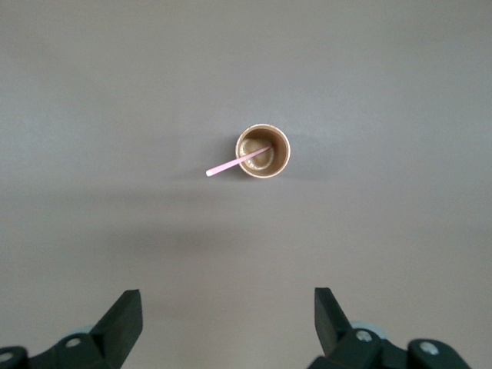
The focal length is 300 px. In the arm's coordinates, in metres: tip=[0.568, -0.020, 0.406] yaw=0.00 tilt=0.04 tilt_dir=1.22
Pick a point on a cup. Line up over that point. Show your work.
Cup: at (267, 164)
Going straight down, the gripper lands at: (237, 200)
Error right in the picture ≈ 0.055 m
Error up in the picture ≈ 0.067 m
Picture right, in the arm's axes = (cos(yaw), sin(yaw)) = (cos(0.00), sin(0.00)) = (1.000, 0.000)
Picture up, in the arm's axes = (-sin(yaw), cos(yaw)) = (0.000, 1.000)
Move = error right × picture right + error up × picture up = 0.055 × (1.000, 0.000) + 0.067 × (0.000, 1.000) = (0.055, 0.067) m
Target = tip + move = (0.568, -0.020) + (0.055, 0.067) = (0.623, 0.047) m
Distance to move = √(0.055² + 0.067²) = 0.087 m
Lined up already (within 0.02 m)? 0.087 ≥ 0.02, so no
